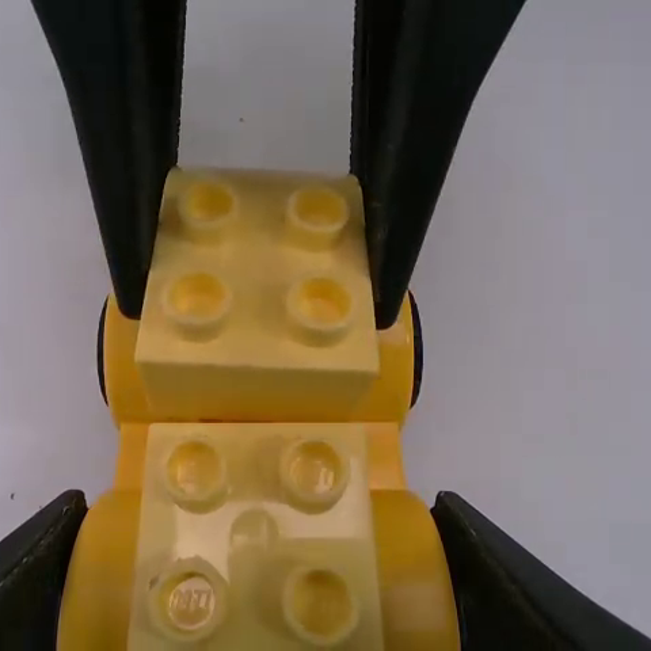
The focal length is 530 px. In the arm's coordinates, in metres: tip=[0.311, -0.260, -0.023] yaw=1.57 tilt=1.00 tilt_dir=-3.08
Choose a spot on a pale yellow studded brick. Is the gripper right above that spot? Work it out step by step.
Pale yellow studded brick: pixel (254, 495)
Going straight down, the gripper lands at: (254, 522)
Offset right in the picture ≈ 0.002 m
Offset up in the picture ≈ -0.001 m
Picture right, in the arm's axes = (cos(yaw), sin(yaw)) = (cos(1.57), sin(1.57)) = (0.001, 1.000)
Picture up, in the arm's axes = (-sin(yaw), cos(yaw)) = (-1.000, 0.001)
Move = offset right · picture right + offset up · picture up = 0.002 · (0.001, 1.000) + (-0.001) · (-1.000, 0.001) = (0.001, 0.002) m
Goal = tip + move = (0.311, -0.260) + (0.001, 0.002) = (0.312, -0.258) m
Distance to move = √(0.001² + 0.002²) = 0.002 m
Lined up (within 0.02 m)? 0.002 < 0.02, so yes
